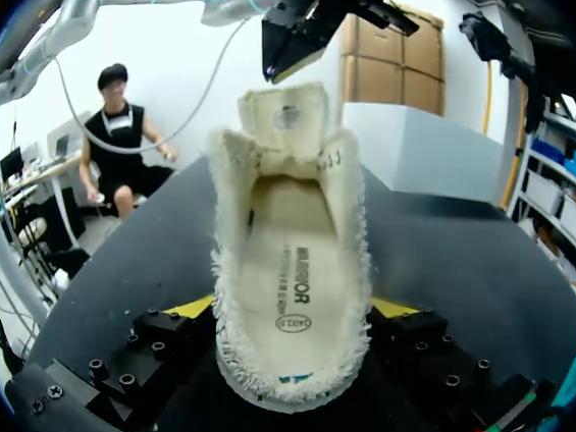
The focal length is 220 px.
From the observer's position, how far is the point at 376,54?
40.66 inches

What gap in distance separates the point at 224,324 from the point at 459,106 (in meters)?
1.895

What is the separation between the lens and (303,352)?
0.081 m

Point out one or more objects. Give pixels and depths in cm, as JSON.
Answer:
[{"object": "shoe", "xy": [292, 259], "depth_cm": 11.6}]

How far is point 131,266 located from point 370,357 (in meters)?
0.198

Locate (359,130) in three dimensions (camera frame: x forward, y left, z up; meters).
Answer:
(0.463, -0.166, 0.202)

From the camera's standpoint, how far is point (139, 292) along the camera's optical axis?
130 millimetres

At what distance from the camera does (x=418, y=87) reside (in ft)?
3.627

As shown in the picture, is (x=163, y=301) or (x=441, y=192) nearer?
(x=163, y=301)

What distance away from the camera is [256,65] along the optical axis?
3.982 ft

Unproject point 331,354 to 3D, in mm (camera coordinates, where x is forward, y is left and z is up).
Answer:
(76, -18, -58)

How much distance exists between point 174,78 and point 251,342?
5.808 feet

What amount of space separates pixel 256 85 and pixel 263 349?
5.103 ft

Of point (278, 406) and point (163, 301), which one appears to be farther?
point (163, 301)

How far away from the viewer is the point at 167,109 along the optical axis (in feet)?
4.355

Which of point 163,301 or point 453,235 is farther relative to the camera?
point 453,235

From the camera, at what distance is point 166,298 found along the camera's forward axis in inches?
5.12

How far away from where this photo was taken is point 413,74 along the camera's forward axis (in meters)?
1.070
